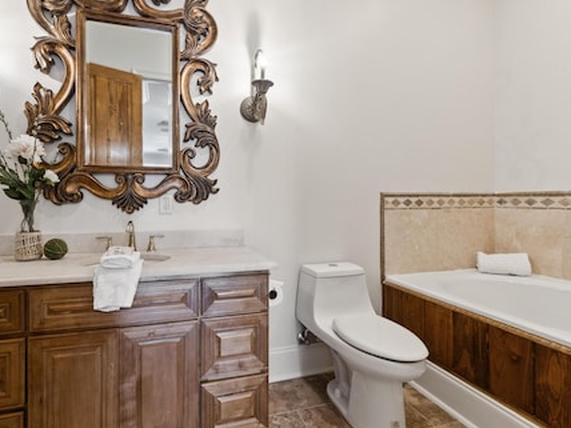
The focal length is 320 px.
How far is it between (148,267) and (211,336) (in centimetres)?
40

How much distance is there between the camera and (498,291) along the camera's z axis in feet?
7.90

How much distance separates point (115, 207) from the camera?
1.67 metres

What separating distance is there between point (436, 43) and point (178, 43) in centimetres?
186

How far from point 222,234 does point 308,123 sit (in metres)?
0.90

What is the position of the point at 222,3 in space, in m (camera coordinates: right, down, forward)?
(-0.39, -1.24, 1.85)

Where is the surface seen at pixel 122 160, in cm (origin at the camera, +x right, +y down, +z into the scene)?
(-89, -29, 165)

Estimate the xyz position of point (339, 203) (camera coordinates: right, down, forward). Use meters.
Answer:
(0.34, -0.07, 2.21)

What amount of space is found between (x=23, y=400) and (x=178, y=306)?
0.63 metres

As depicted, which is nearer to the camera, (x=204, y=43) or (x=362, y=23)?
(x=204, y=43)

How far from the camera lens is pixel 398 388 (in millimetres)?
1622

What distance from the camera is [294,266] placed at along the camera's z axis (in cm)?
211

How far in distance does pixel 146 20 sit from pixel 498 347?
2467mm

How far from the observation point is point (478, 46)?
2626mm

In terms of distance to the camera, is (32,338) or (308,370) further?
(308,370)

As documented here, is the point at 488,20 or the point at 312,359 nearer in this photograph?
the point at 312,359

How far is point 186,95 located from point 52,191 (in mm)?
868

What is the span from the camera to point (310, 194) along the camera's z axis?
213cm

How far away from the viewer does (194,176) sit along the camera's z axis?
1.80m

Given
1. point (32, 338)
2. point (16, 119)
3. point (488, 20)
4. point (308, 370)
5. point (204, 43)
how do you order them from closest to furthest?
point (32, 338) < point (16, 119) < point (204, 43) < point (308, 370) < point (488, 20)

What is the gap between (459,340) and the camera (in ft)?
6.30

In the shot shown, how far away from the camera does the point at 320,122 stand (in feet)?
6.99

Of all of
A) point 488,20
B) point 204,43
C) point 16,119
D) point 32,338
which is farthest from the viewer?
point 488,20
